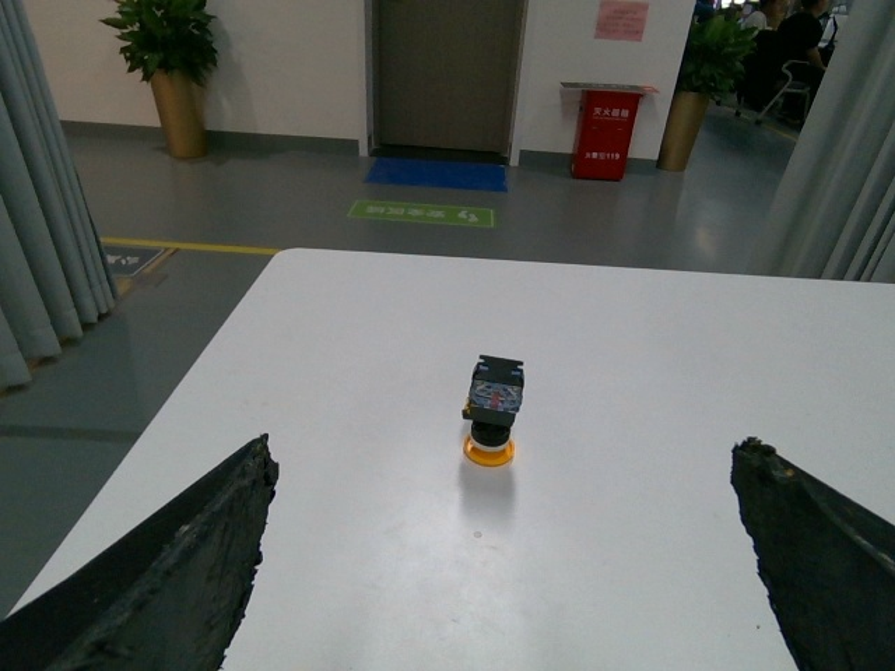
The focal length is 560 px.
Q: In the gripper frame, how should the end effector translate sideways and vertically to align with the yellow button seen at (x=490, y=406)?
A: Aligning the claw with the yellow button seen at (x=490, y=406) in the tool frame takes 2 cm right and 15 cm down.
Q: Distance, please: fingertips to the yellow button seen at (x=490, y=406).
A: The Euclidean distance from the gripper fingertips to the yellow button seen at (x=490, y=406) is 26 cm.
